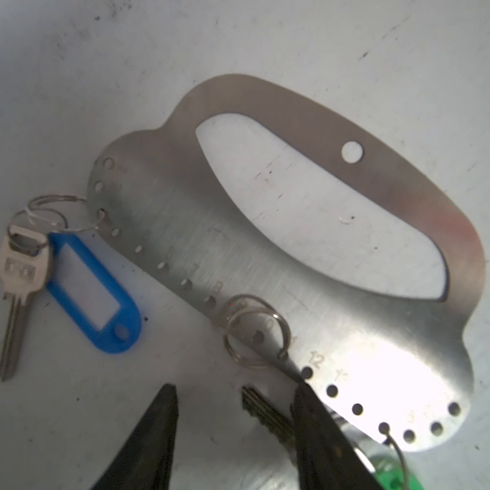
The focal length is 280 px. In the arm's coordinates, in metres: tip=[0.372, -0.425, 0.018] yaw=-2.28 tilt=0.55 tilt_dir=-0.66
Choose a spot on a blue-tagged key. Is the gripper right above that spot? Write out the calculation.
Blue-tagged key: pixel (83, 286)
Where the gripper would land: (233, 390)
Gap right in the picture ≈ -0.056 m
Gap up in the picture ≈ 0.035 m
Picture right, in the arm's axes = (cos(yaw), sin(yaw)) = (cos(-2.28), sin(-2.28)) = (-0.651, -0.759)
Picture up, in the arm's axes = (-sin(yaw), cos(yaw)) = (0.759, -0.651)
Move = gap right · picture right + gap up · picture up = -0.056 · (-0.651, -0.759) + 0.035 · (0.759, -0.651) = (0.063, 0.020) m
New position = tip + move = (0.372, -0.425) + (0.063, 0.020) = (0.435, -0.405) m
Length of the move = √(0.063² + 0.020²) = 0.066 m
Lined up (within 0.02 m)? 0.066 ≥ 0.02, so no
